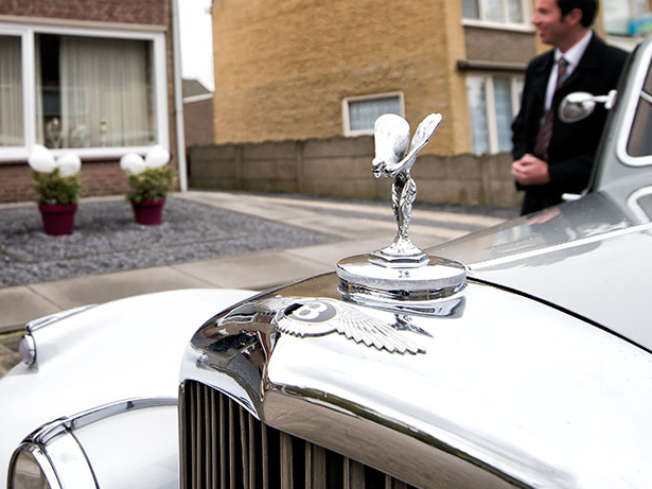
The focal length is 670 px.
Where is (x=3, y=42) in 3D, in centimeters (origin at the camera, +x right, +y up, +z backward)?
(-475, 297, -956)

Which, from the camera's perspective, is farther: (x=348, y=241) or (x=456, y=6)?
(x=456, y=6)

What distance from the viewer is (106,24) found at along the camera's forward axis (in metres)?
10.2

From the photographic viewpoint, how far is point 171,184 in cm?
757

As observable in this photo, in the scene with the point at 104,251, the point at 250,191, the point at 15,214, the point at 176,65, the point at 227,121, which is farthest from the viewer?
the point at 227,121

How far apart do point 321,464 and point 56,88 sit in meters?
10.6

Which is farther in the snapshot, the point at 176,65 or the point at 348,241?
the point at 176,65

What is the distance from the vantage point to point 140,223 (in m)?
7.54

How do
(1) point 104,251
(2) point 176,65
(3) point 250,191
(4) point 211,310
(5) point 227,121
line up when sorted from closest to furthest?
1. (4) point 211,310
2. (1) point 104,251
3. (2) point 176,65
4. (3) point 250,191
5. (5) point 227,121

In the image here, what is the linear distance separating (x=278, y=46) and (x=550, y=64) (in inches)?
621

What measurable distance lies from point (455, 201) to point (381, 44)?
6261 millimetres

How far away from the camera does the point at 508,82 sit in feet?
52.5

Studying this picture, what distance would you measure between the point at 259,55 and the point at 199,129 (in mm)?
10427

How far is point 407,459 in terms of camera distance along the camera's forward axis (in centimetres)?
71

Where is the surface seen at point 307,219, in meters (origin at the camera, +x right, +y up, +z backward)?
(-0.25, 0.35, -8.93)

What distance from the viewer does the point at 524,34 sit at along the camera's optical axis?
16.4 meters

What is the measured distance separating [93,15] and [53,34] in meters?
0.68

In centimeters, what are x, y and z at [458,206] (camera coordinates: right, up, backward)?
(215, 63, -1100)

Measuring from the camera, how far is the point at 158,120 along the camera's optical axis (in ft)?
35.7

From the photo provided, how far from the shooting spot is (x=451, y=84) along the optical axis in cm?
1464

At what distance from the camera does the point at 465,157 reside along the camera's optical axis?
1096 cm

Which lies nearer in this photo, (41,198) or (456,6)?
(41,198)

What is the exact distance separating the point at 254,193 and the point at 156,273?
828 centimetres
